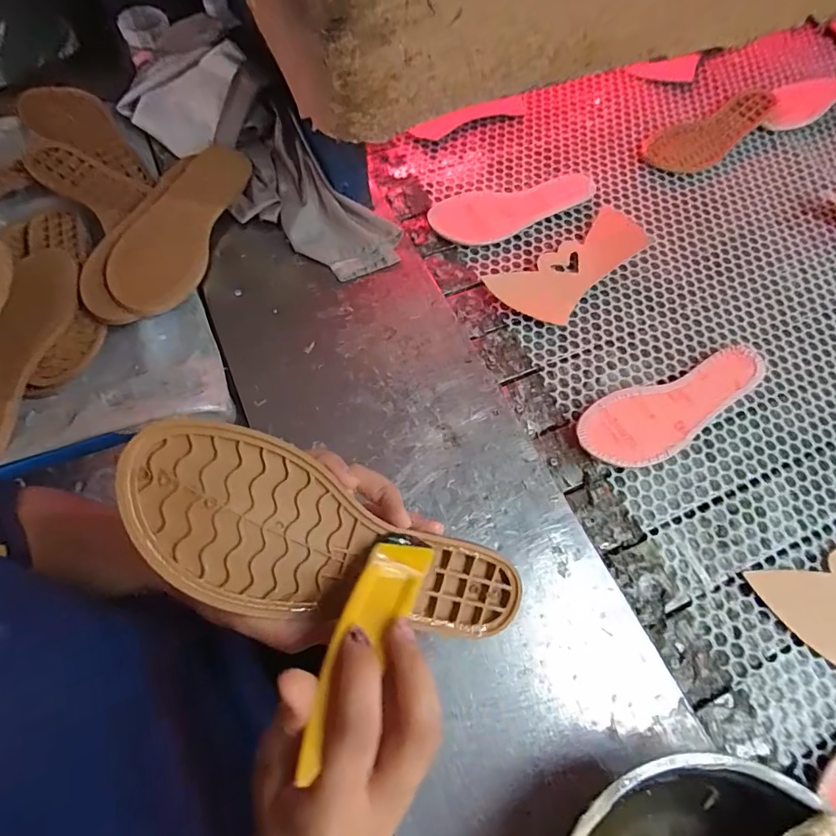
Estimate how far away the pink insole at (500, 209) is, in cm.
60.8
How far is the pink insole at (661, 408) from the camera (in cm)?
48.6
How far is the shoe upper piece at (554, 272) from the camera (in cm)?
56.8
